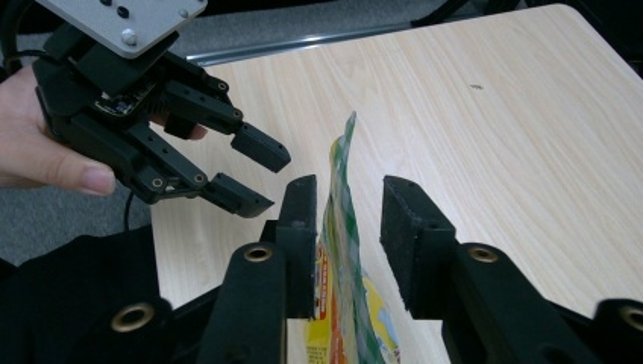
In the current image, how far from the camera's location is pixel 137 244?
1.238ft

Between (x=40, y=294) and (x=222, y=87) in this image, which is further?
(x=40, y=294)

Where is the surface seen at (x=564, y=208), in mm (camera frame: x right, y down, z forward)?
(246, 27, 329)

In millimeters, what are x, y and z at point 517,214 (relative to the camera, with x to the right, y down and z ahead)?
(194, 32, 323)

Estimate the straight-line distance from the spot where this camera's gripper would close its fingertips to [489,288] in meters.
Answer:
0.059

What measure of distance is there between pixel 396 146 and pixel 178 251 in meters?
0.236

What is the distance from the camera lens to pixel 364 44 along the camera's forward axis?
0.413 meters

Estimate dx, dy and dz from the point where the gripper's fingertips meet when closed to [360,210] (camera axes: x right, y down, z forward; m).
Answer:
(0.029, 0.021, 0.203)

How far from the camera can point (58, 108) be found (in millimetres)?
157

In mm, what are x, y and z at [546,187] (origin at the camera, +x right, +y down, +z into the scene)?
(234, 6, 339)

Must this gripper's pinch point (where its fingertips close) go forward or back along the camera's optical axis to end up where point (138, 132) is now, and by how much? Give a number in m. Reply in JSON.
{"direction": "forward", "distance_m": 0.065}

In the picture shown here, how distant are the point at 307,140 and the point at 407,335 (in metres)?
0.205

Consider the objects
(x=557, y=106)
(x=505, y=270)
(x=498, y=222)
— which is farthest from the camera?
(x=557, y=106)

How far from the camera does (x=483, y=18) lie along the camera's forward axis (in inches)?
17.63

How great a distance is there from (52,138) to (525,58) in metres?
0.493

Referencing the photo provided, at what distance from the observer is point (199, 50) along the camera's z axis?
1.147 meters

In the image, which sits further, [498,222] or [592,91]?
[592,91]

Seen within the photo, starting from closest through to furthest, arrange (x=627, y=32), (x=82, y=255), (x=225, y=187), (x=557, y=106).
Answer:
(x=225, y=187)
(x=82, y=255)
(x=557, y=106)
(x=627, y=32)

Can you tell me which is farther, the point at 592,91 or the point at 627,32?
the point at 627,32

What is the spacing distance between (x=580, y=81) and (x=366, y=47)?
0.270m

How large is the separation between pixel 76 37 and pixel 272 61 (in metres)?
0.259

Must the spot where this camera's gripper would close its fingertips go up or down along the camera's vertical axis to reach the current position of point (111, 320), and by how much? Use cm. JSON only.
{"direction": "down", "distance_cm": 1.8}

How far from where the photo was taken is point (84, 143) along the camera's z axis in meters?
0.169

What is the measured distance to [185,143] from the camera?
1.107 ft

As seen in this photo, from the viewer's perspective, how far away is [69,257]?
35.4 centimetres

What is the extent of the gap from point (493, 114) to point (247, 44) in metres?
1.005

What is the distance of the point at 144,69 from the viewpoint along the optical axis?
6.01 inches
